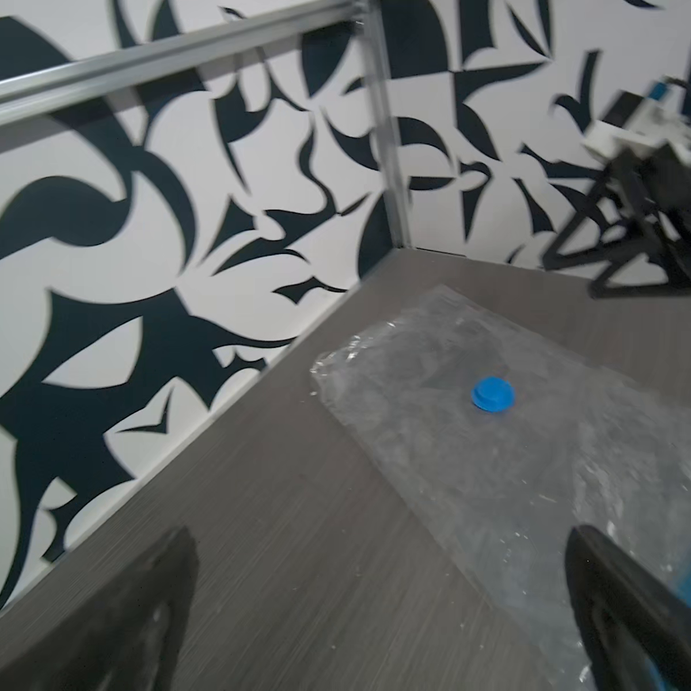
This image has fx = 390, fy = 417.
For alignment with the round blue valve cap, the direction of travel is right.
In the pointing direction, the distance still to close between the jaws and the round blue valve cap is 34.2 centimeters.
